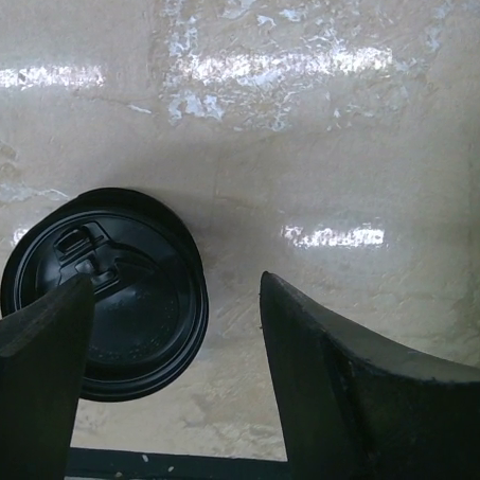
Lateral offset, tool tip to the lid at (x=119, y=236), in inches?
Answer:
1.1 left
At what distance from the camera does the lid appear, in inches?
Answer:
7.6
